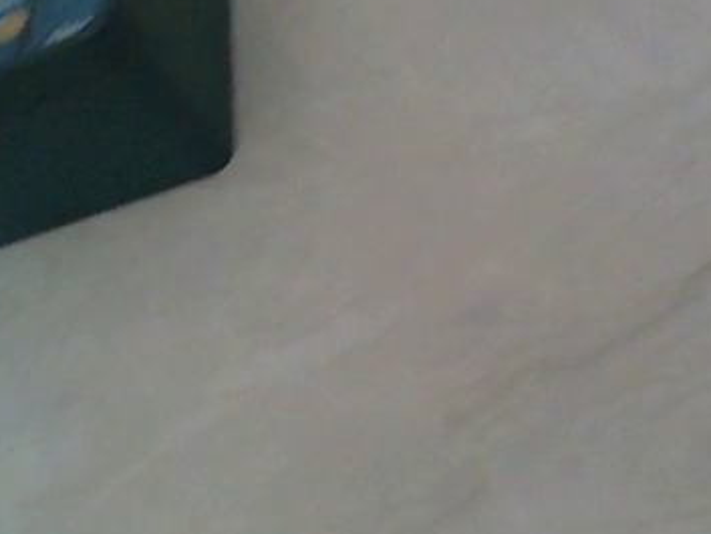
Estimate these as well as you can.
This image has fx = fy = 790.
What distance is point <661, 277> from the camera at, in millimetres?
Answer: 221 mm
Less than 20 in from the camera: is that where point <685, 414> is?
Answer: Yes
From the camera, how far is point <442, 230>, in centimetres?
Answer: 25.8 cm
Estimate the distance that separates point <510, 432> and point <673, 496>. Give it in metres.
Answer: 0.047 m
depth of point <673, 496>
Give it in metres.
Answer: 0.192 m
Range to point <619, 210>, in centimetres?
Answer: 23.6 cm
